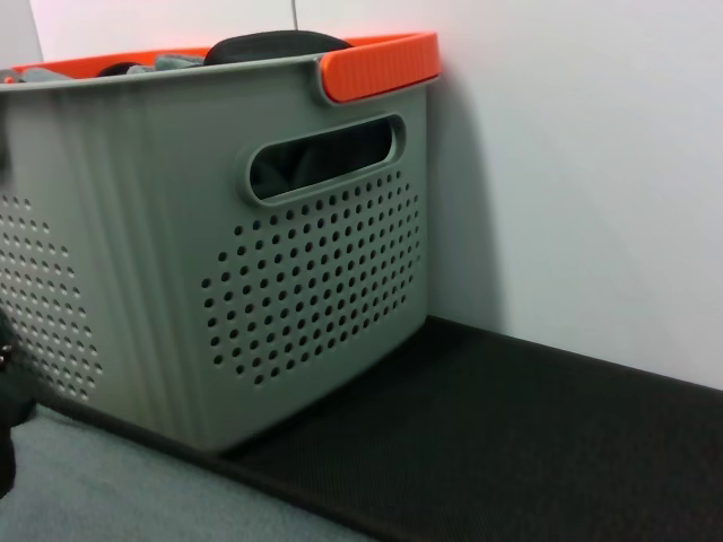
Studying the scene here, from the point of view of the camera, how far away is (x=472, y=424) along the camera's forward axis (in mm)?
361

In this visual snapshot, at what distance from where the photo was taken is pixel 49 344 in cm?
34.2

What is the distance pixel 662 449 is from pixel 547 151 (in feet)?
0.553

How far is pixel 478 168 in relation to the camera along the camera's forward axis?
0.421m

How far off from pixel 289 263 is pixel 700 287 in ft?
0.701

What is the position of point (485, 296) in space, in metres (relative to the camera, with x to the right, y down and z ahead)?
(0.076, 0.016, 0.447)

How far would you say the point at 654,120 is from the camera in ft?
1.140

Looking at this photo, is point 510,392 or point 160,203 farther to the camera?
point 510,392

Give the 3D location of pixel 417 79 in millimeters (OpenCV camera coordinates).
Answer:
(26, -104, 371)

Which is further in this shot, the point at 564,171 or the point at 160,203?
the point at 564,171

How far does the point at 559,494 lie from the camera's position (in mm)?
308

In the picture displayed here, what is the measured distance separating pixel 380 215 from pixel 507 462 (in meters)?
0.152

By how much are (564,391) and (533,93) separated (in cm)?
16.7

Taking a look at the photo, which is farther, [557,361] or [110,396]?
[557,361]

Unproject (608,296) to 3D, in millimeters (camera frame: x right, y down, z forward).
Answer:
(136, 14, 392)

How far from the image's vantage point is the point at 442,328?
46.6 cm

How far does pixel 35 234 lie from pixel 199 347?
0.287 feet

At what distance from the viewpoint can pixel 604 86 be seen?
35.8 centimetres

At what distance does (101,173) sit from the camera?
274mm

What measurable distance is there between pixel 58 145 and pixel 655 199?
28.5cm

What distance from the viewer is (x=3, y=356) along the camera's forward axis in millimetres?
375
